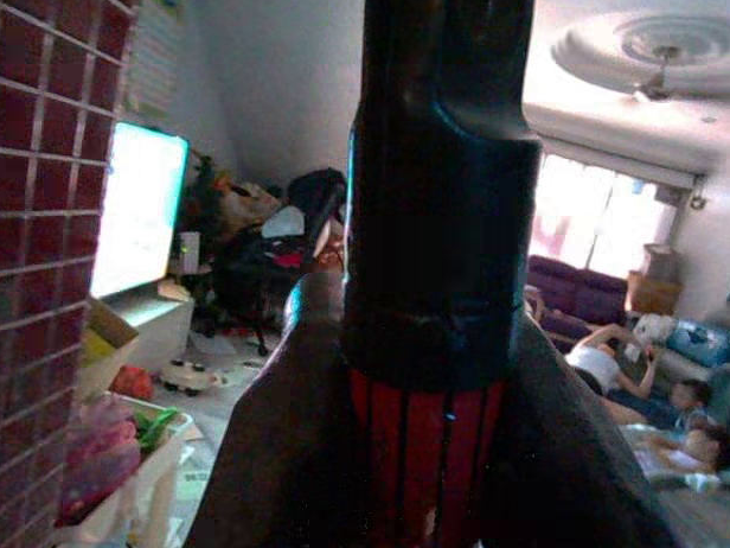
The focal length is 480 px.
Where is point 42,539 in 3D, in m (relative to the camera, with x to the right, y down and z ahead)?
(-0.375, 0.307, 0.562)

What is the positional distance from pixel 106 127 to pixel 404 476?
1.762 ft

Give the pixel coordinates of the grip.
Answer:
[437,225]

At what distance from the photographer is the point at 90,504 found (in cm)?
78.5

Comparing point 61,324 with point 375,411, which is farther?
point 61,324

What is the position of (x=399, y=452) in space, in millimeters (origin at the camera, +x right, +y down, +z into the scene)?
(4, 22, 60)

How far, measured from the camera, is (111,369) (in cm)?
100.6

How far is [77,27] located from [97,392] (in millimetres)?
800

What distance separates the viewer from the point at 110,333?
1.018 meters

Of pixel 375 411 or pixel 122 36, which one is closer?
pixel 375 411

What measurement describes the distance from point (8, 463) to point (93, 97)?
14.32 inches

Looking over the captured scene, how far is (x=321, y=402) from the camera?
6.0cm

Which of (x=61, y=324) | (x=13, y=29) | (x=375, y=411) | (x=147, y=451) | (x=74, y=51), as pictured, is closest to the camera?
(x=375, y=411)

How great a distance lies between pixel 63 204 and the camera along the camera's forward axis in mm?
459

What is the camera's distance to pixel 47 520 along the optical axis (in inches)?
22.21

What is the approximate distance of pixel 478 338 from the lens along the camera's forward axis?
57 mm

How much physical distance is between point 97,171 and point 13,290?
143 millimetres

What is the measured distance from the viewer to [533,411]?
0.059m
